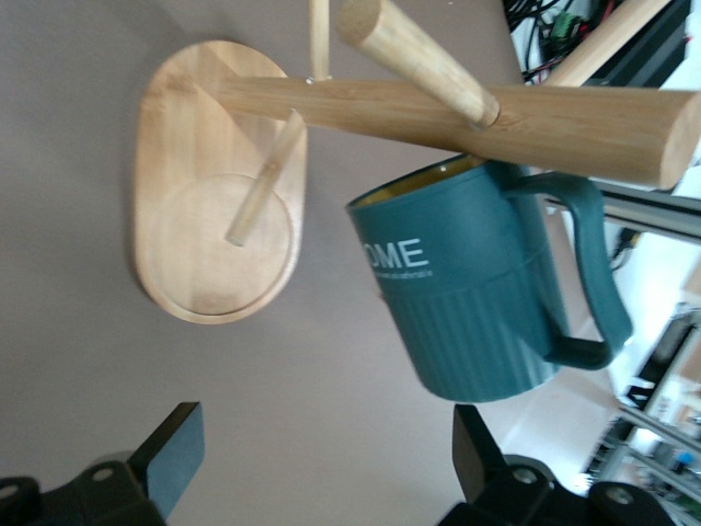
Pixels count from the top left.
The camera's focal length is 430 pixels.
Question: what depth is pixel (571, 386) at
I need it in inches. Leave out the unit.
Answer: 42.6

Question: Which one is deeper in the image, pixel (363, 168) or pixel (25, 33)?
Answer: pixel (363, 168)

Question: is the camera less than 22 in away from pixel (661, 261)
Yes or no?
Answer: No.

Question: Which lies at the greater depth: pixel (625, 263) or pixel (118, 69)?
Answer: pixel (625, 263)

